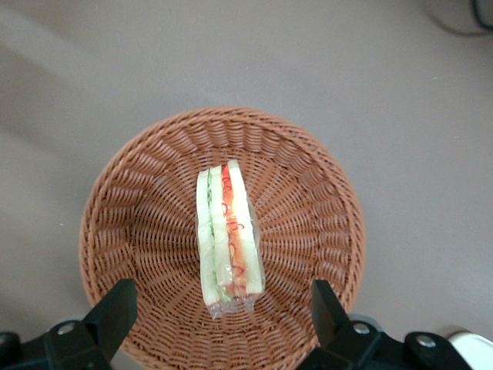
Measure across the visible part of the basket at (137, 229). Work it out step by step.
True size ≈ 29.0 cm
Opposite edges: (80, 238), (363, 238)
Apparent size = 363 - 80 = 283 px
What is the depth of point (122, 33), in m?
0.345
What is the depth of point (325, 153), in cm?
30.6
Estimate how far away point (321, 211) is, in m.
0.345
